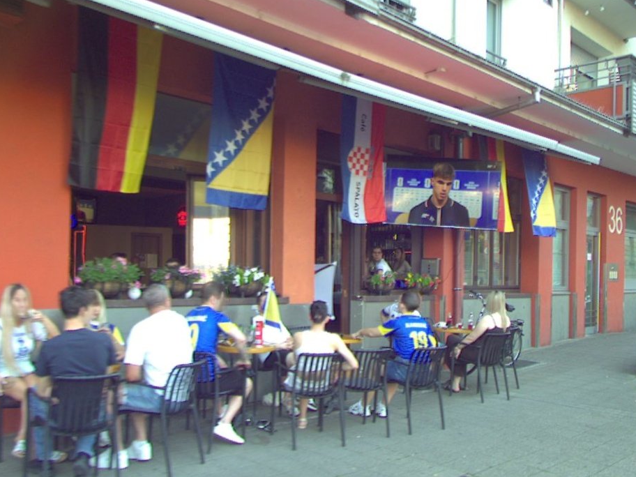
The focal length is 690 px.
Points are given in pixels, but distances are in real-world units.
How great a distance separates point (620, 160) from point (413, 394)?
34.1 ft

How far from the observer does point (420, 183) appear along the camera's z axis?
10065 mm

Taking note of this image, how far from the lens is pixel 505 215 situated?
11.2m

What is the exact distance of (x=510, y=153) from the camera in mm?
12177

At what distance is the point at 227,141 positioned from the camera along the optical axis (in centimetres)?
714

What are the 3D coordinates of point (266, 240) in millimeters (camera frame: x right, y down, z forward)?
(-629, 31, 8410)

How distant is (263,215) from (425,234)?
330 centimetres

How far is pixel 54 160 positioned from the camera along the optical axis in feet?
20.0

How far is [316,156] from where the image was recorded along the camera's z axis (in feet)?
28.4

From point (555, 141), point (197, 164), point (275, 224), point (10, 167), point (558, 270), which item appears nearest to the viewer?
point (10, 167)

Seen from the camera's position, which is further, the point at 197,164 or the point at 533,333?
the point at 533,333

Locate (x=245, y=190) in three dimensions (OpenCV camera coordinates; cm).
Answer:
(-77, -48, 733)

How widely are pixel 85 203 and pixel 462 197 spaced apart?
8.40 m

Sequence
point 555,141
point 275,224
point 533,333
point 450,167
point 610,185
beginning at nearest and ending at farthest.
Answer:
point 275,224, point 450,167, point 555,141, point 533,333, point 610,185

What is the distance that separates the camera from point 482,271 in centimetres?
1224

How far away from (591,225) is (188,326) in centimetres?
1183

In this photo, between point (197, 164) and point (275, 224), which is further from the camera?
point (275, 224)

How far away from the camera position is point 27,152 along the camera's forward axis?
5908 mm

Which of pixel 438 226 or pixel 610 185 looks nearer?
pixel 438 226

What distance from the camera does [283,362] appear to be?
604 centimetres

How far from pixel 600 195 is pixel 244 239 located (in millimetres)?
10405

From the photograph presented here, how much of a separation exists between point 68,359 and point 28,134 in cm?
257

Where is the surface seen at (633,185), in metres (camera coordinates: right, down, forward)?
(7.29, -1.15, 16.61)
